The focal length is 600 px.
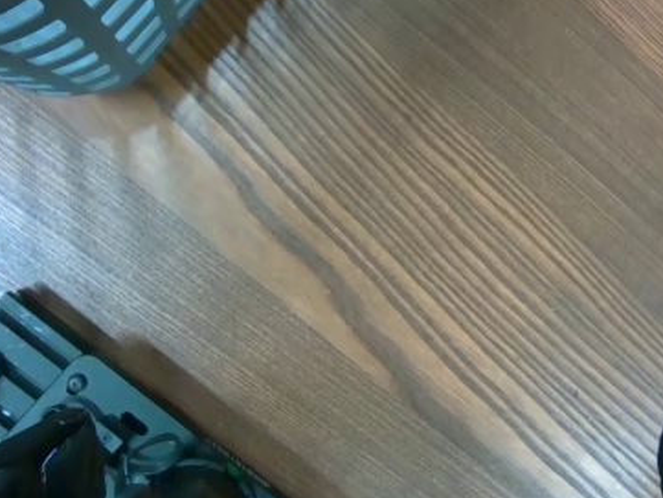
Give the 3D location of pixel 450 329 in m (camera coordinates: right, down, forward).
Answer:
(0.074, 0.050, 0.363)

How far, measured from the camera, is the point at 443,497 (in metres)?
0.363

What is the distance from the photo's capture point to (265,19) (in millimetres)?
354

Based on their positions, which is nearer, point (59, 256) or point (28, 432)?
point (28, 432)

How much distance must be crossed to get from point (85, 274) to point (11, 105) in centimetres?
10.2

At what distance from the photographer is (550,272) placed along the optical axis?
36.7 centimetres

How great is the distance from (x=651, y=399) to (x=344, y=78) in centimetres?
28.5

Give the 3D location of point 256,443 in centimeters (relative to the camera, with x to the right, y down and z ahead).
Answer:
(-4.3, 11.3, 35.6)

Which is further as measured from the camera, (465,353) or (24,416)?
(465,353)

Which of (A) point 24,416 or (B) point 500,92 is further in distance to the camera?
(B) point 500,92

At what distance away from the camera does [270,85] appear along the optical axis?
35.5 centimetres

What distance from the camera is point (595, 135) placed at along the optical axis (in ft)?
1.212

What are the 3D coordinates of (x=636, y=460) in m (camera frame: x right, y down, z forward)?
(0.198, 0.138, 0.372)

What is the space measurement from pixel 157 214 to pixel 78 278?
5.6 centimetres

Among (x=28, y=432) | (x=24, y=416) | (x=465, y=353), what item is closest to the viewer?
(x=28, y=432)

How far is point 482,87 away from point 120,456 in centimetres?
29.3

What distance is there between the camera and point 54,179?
1.137 feet

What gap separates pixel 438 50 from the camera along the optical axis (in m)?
0.362

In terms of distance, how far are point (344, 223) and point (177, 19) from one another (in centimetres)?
14.2

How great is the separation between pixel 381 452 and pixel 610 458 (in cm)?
15.0

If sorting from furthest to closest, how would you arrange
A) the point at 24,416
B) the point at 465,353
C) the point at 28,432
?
the point at 465,353 > the point at 24,416 > the point at 28,432

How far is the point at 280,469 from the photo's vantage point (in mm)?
357

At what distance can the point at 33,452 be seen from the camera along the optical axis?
0.084 meters
